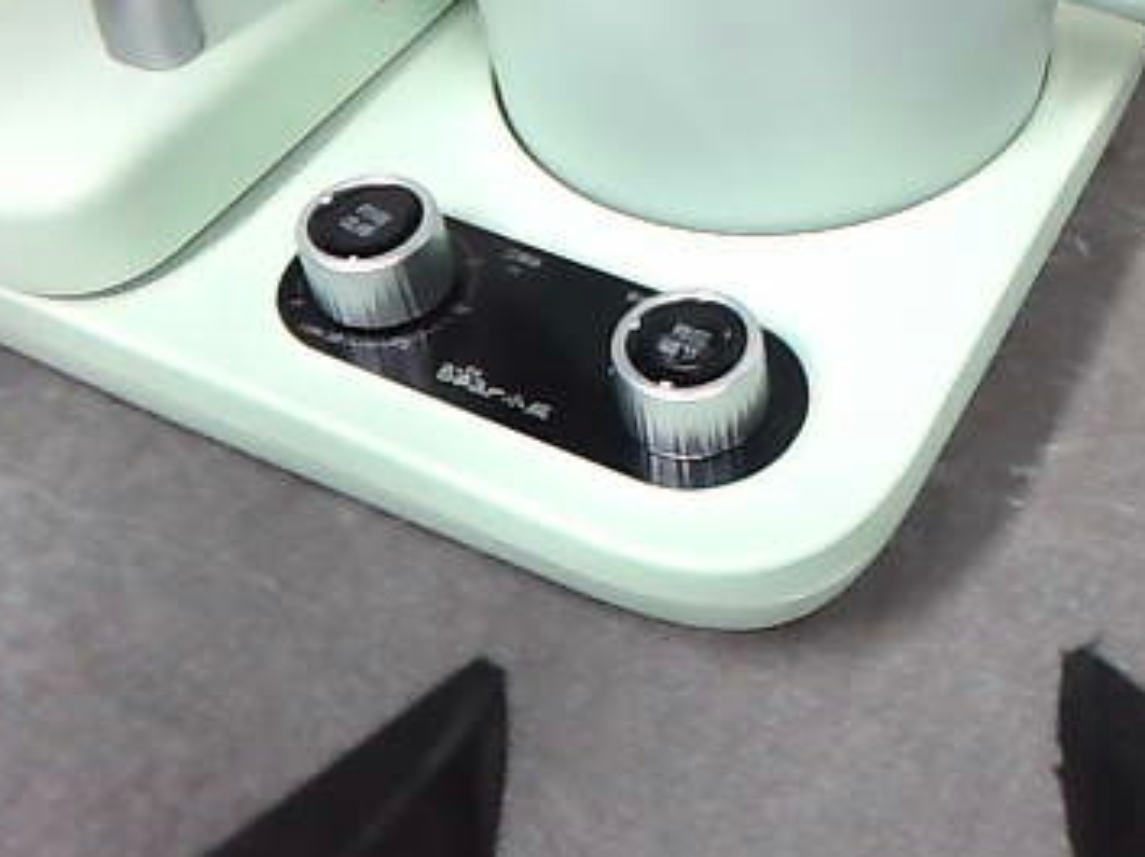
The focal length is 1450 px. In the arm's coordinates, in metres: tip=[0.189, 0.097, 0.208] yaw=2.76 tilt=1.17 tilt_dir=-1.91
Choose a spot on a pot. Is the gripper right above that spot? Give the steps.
Pot: pixel (764, 37)
Going straight down, the gripper lands: below the image
Gap right in the image ≈ -0.010 m
Gap up in the image ≈ 0.205 m
Image right, in the arm's axes = (cos(yaw), sin(yaw)) = (cos(2.76), sin(2.76)) = (-0.928, 0.372)
Image up, in the arm's axes = (-sin(yaw), cos(yaw)) = (-0.372, -0.928)
Move = gap right × image right + gap up × image up = -0.010 × (-0.928, 0.372) + 0.205 × (-0.372, -0.928) = (-0.067, -0.194) m
Goal = tip + move = (0.189, 0.097) + (-0.067, -0.194) = (0.122, -0.097) m
Length of the move = √((-0.067)² + (-0.194)²) = 0.205 m
Lined up (within 0.02 m)? 0.205 ≥ 0.02, so no
